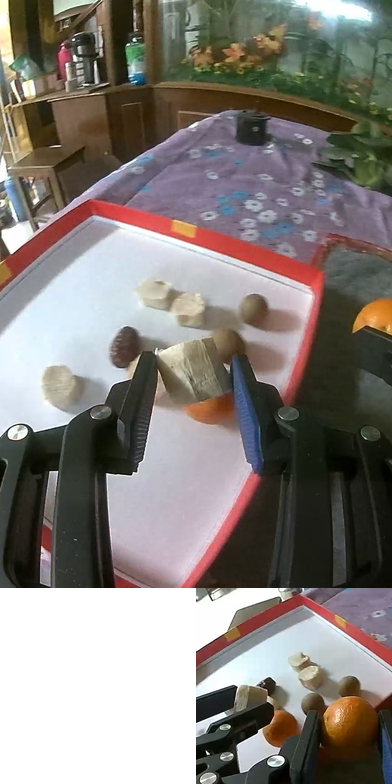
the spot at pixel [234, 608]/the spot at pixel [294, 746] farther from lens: The spot at pixel [234, 608]
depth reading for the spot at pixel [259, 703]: 16.5 centimetres
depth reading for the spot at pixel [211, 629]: 225.7 centimetres
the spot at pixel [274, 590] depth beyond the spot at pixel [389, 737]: 222.5 centimetres
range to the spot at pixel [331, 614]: 30.0 centimetres
